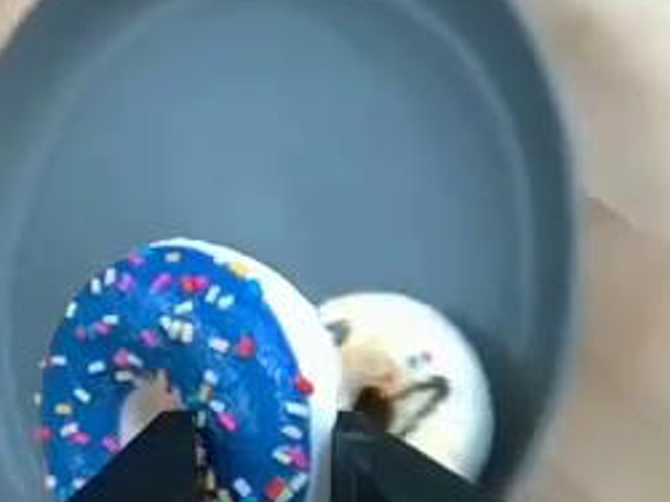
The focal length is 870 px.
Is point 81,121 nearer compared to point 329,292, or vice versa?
point 329,292

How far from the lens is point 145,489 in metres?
0.078

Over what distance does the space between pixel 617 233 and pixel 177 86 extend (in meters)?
0.119

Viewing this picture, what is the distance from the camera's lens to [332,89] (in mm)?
208

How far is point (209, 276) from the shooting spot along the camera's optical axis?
0.107 meters

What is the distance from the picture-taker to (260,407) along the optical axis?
100 mm

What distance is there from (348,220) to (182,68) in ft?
0.226

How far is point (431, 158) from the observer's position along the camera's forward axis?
192mm

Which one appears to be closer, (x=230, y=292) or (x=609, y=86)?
(x=230, y=292)

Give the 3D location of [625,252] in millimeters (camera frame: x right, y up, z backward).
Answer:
(52, -1, -171)

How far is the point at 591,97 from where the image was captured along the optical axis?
17.9 centimetres

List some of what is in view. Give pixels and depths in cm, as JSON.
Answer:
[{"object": "tiny blue sprinkled donut", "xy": [190, 396], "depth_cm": 10.4}, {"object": "cream donut", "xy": [409, 385], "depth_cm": 16.2}]

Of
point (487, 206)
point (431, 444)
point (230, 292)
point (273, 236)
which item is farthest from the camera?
point (273, 236)

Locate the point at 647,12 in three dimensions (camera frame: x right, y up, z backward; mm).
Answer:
(57, 44, -177)

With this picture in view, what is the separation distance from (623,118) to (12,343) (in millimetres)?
172

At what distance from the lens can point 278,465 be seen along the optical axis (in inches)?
3.86

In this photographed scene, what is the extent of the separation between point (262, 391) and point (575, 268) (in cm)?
9.0

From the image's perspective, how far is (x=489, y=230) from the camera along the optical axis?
0.600 ft
